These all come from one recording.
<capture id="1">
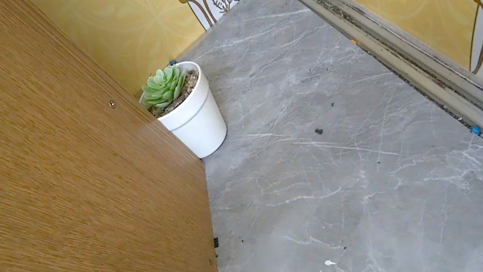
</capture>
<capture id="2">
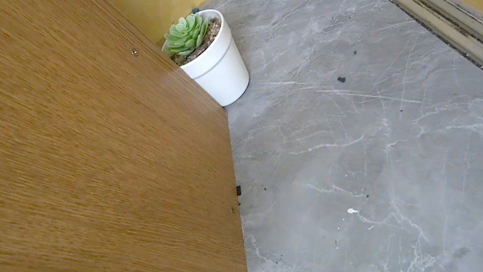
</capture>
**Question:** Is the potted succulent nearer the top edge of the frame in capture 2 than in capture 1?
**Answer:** yes

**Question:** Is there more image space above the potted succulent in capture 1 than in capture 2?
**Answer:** yes

